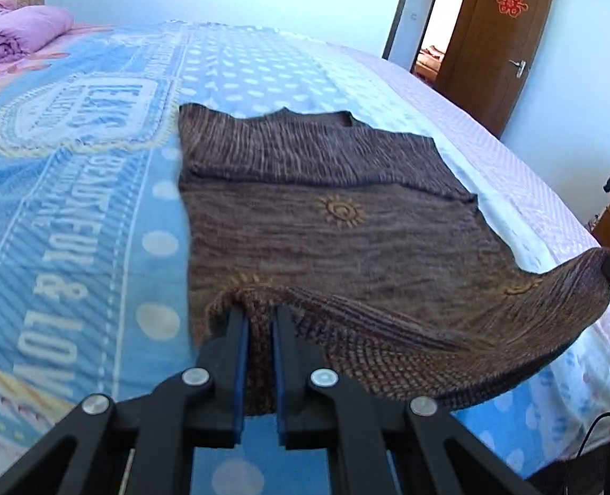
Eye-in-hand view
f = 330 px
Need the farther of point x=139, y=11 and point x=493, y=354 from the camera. point x=139, y=11
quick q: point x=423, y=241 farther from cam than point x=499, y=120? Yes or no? No
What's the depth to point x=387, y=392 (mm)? 131
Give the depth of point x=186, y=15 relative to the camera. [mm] 1661
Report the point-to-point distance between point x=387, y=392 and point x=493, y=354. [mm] 67
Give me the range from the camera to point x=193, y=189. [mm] 298
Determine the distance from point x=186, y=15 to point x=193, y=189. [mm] 2133
